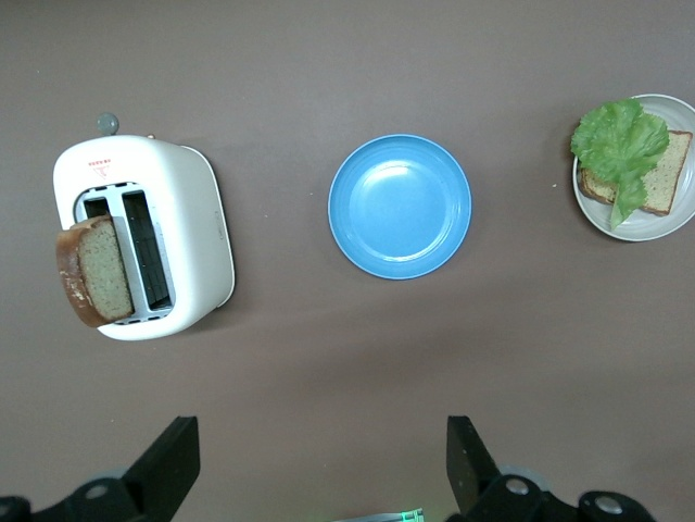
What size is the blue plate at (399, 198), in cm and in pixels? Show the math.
True size ≈ 19.9 cm
Endpoints: (399, 135), (399, 278)
Size in pixels = 278 - 135 = 143 px
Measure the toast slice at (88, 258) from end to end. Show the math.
True size ≈ 10.1 cm
Endpoints: (80, 223), (105, 324)
Size in pixels = √((105 - 80)² + (324 - 223)²) = 104 px
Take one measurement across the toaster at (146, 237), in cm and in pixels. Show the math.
True size ≈ 21.7 cm
Endpoints: (121, 135), (171, 333)
Size in pixels = √((171 - 121)² + (333 - 135)²) = 204 px
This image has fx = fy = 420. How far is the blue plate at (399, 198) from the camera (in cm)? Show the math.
Distance = focal length × true size / size in pixels = 420 × 19.9 / 143 = 58.4 cm
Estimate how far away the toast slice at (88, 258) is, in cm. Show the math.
Distance = focal length × true size / size in pixels = 420 × 10.1 / 104 = 40.8 cm
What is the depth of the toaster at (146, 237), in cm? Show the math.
Distance = focal length × true size / size in pixels = 420 × 21.7 / 204 = 44.7 cm
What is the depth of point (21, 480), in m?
0.669
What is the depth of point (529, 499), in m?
0.098
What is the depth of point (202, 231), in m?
0.503
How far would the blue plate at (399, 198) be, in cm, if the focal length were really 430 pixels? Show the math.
Distance = focal length × true size / size in pixels = 430 × 19.9 / 143 = 59.8 cm
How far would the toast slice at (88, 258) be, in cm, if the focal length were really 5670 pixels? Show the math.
Distance = focal length × true size / size in pixels = 5670 × 10.1 / 104 = 550.6 cm
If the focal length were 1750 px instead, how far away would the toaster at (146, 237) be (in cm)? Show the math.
Distance = focal length × true size / size in pixels = 1750 × 21.7 / 204 = 186.2 cm
